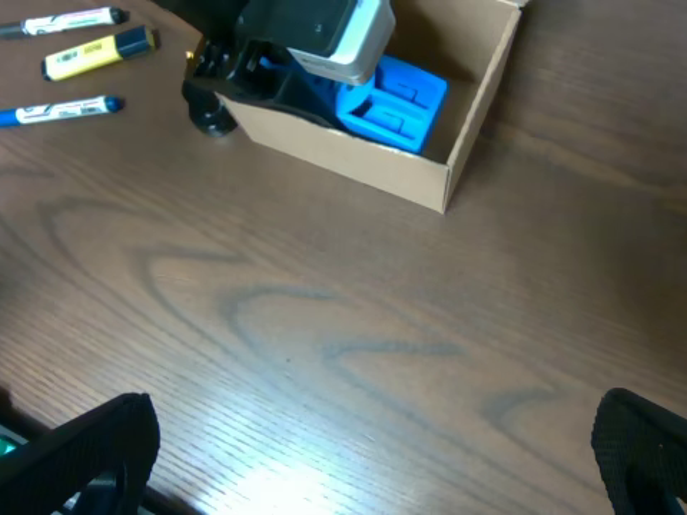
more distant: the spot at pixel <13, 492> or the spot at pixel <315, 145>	the spot at pixel <315, 145>
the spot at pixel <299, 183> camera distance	42.5 cm
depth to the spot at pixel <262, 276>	41.0 cm
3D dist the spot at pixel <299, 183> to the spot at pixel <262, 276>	9.0 cm
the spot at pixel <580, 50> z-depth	41.2 cm
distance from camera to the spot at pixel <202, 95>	43.6 cm
